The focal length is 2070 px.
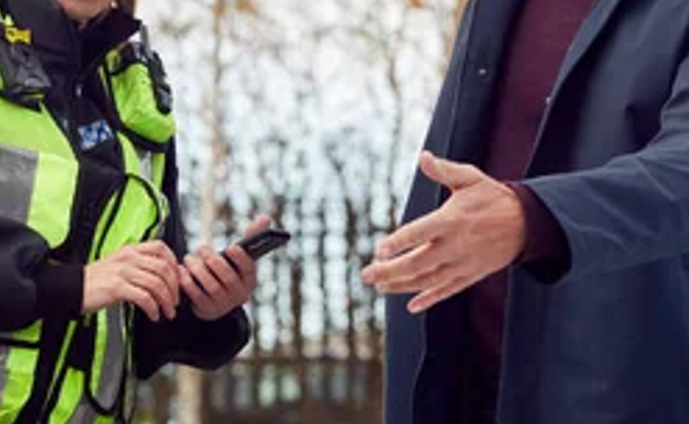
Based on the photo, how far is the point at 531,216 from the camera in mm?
2604

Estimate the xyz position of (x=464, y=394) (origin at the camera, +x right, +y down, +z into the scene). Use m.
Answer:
(0.19, 0.29, 3.33)

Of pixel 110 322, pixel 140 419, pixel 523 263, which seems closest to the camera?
pixel 523 263

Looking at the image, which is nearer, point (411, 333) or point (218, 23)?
point (411, 333)

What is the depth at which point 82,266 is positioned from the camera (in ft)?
10.0

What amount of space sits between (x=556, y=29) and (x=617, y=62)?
222 millimetres

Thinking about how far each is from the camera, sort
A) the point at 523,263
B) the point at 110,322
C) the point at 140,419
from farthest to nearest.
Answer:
the point at 140,419, the point at 110,322, the point at 523,263

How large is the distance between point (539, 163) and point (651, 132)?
6.9 inches

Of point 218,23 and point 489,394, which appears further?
point 218,23

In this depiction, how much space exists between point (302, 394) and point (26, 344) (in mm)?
7586

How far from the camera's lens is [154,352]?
11.2 feet

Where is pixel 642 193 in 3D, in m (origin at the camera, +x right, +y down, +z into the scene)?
(0.39, -0.02, 2.71)

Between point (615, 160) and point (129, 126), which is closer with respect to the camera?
point (615, 160)

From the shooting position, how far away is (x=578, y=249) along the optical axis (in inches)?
103

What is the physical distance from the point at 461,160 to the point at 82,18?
646mm

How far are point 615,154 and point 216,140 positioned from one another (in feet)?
24.6

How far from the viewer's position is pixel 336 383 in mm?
10616

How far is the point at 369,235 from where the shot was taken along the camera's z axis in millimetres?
10495

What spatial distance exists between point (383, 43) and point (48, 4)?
7732mm

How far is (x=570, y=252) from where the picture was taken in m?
2.62

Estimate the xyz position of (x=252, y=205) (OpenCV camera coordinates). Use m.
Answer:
(-0.46, -0.04, 10.39)

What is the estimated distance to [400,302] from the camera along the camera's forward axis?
3356 mm

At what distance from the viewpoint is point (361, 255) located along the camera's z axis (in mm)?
10413
